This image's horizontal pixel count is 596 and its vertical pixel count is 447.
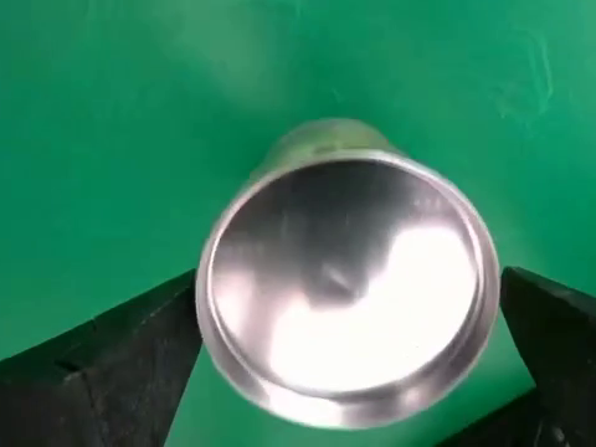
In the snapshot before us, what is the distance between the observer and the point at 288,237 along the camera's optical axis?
103mm

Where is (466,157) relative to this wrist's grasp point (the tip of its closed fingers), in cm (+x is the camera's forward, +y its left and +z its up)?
(7.6, -6.1, 4.9)

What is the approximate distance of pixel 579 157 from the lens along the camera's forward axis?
0.181 meters

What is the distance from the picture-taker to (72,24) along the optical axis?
17.9 centimetres

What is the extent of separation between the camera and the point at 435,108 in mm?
179

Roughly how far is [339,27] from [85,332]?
152 millimetres

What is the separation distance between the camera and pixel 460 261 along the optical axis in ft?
0.330

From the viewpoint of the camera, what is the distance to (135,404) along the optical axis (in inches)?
2.94

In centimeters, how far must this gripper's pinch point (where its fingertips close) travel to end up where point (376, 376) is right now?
2.5

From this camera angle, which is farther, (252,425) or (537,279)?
(252,425)

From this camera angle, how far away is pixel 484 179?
18.7 centimetres

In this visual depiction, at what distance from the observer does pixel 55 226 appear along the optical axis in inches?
8.19

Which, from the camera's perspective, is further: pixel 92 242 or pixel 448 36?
pixel 92 242

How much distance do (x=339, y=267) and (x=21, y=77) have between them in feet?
0.582

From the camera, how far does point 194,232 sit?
203 mm

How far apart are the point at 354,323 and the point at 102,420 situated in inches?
2.40

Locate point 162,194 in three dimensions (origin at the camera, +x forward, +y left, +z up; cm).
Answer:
(19.8, 6.5, 1.4)

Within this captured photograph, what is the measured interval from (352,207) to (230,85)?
10.8 centimetres

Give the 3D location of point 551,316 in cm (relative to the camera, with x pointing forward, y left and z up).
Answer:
(8.3, -5.5, -2.0)

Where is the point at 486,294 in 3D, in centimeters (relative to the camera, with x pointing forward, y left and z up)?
(10.2, -4.9, -1.9)

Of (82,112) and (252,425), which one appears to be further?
(252,425)

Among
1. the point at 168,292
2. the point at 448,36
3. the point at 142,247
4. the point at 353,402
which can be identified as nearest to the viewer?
the point at 168,292

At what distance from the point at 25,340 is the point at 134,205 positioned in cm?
10.6

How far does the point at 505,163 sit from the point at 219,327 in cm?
15.4

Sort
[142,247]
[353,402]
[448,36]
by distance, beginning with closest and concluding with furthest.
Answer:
[353,402], [448,36], [142,247]

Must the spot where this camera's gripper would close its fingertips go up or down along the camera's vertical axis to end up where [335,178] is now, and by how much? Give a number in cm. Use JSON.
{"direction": "up", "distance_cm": 2.9}

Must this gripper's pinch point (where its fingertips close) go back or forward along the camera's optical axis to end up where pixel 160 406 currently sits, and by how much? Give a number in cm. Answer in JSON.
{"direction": "back", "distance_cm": 2.4}
